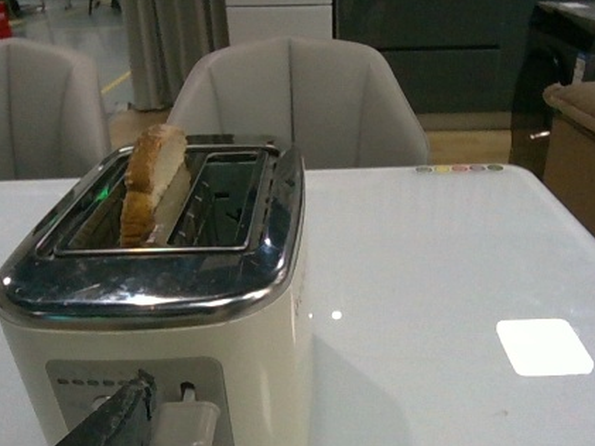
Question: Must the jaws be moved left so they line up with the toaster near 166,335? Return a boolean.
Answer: True

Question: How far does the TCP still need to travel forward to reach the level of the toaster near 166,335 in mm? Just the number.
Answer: 123

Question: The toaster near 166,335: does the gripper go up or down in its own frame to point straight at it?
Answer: down

